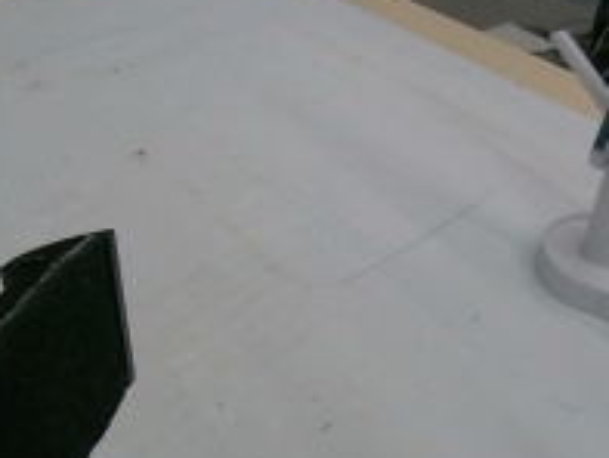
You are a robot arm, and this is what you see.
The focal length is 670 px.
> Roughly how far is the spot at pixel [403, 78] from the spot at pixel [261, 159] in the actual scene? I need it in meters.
Just about 0.134 m.
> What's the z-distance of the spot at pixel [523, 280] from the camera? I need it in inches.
12.5 in, roughly.
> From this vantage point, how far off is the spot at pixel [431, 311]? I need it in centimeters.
Estimated at 30.6 cm.
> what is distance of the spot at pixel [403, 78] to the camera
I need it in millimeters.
About 473 mm.
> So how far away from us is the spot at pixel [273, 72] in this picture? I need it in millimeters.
That's 489 mm.
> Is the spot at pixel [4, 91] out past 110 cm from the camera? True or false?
False.
